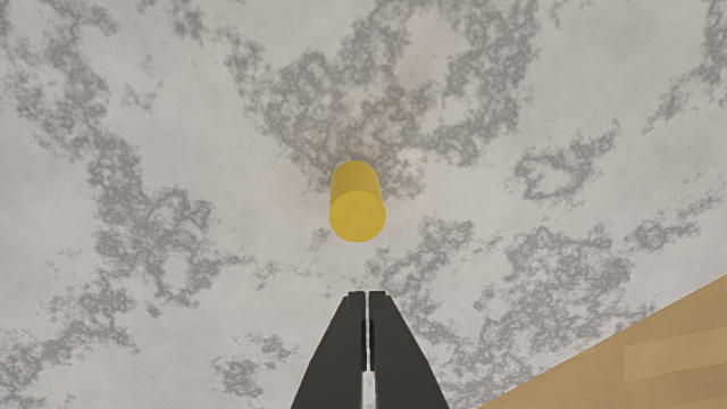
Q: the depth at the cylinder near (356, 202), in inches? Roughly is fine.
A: 9 in or so.
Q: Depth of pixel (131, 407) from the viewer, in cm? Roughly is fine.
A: Looks like 35 cm.
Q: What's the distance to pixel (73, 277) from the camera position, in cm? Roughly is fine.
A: It's 31 cm away.
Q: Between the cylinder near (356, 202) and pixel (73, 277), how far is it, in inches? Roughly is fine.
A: Roughly 8 in.
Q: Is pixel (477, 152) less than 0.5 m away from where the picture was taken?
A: yes
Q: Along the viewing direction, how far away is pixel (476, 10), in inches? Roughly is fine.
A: Around 10 in.
